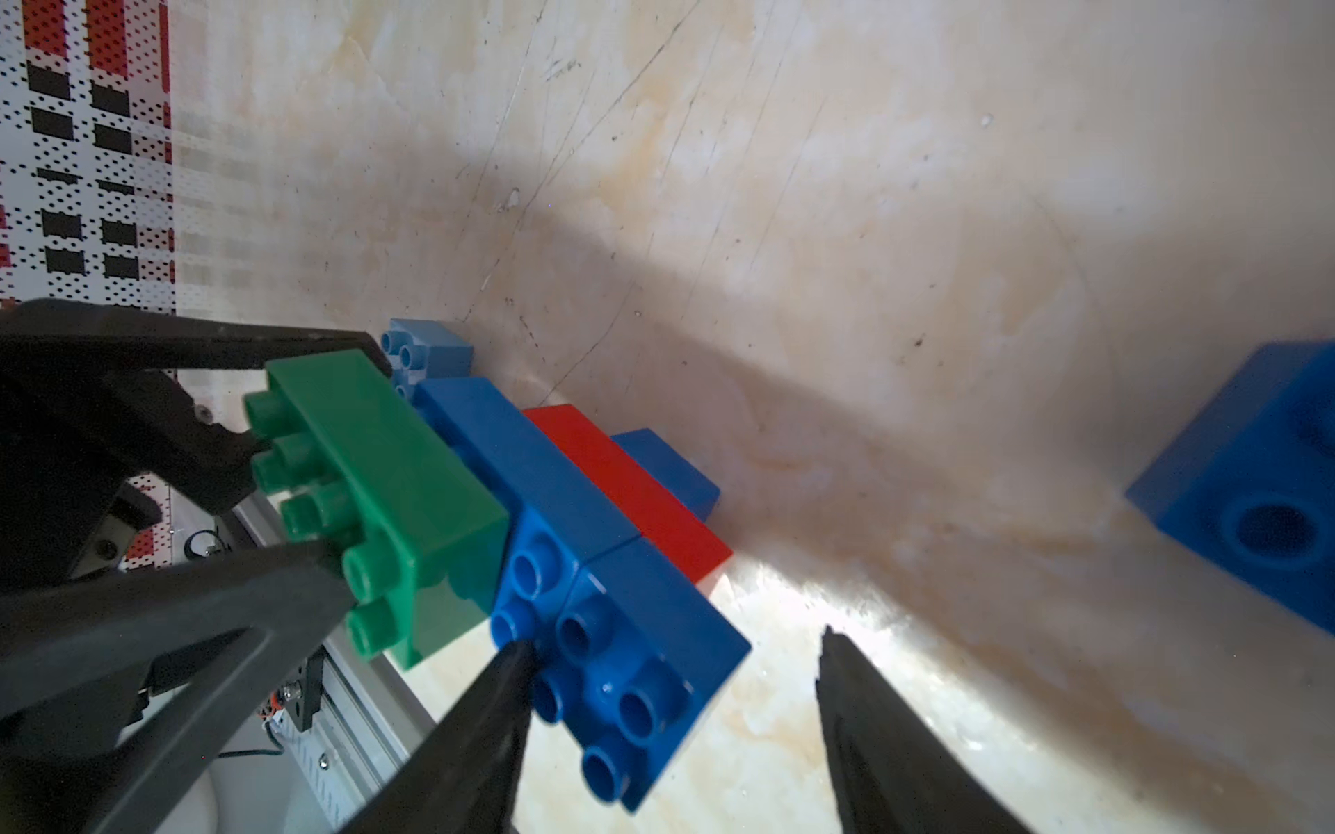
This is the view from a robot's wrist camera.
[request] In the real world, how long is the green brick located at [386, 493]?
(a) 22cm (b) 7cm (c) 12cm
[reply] b
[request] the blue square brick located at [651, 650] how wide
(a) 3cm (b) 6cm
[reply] a
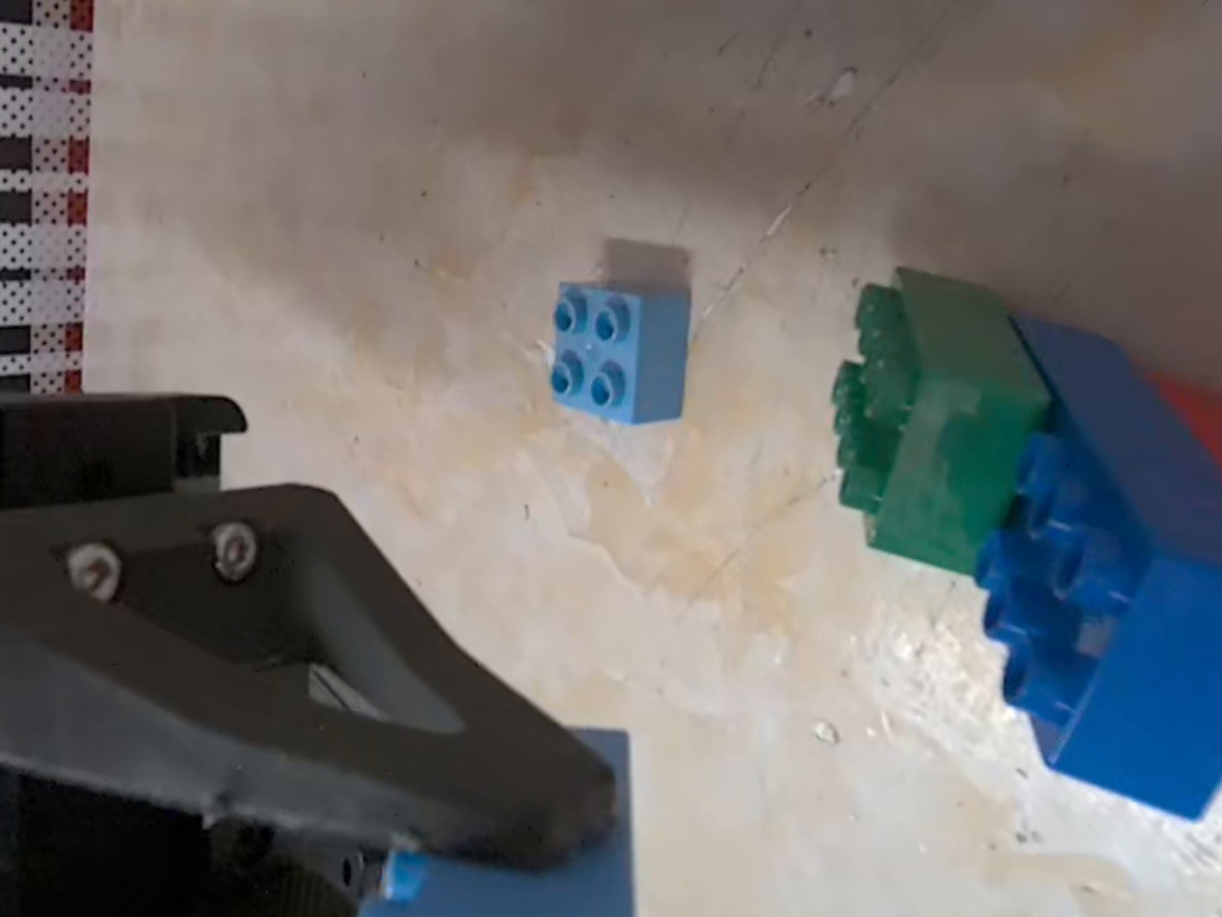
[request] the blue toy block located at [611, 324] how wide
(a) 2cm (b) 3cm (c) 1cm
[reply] b
